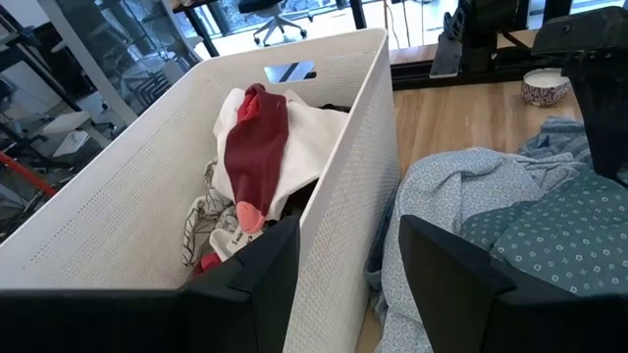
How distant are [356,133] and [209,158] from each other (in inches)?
11.85

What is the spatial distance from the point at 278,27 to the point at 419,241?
3.731 m

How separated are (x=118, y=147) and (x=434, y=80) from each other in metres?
0.568

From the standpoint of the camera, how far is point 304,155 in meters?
0.339

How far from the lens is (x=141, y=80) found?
1.306 meters

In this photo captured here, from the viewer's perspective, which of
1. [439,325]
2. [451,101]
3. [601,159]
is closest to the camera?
[439,325]

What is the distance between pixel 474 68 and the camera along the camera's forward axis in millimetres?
601

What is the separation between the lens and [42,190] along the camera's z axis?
2451 mm

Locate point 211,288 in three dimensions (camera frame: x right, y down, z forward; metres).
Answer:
(-0.020, 0.021, 0.060)

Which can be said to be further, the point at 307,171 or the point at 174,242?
the point at 174,242

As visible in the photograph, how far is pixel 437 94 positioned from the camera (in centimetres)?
62.9

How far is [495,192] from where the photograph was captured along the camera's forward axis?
322mm

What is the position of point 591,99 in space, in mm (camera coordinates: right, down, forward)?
(195, -57, 223)

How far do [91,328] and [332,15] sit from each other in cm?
359.6

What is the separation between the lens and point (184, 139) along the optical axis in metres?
0.462

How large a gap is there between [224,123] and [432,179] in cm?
26.7

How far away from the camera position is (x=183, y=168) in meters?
0.459

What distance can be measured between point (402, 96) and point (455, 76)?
0.348ft

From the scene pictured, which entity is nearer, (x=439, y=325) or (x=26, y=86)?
(x=439, y=325)

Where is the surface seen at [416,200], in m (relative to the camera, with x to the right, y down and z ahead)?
(0.107, 0.022, 0.339)

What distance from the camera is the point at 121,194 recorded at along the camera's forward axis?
14.99 inches

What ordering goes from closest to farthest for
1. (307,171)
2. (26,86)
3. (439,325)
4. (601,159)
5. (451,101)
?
(439,325) < (601,159) < (307,171) < (451,101) < (26,86)

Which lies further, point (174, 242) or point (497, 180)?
point (174, 242)
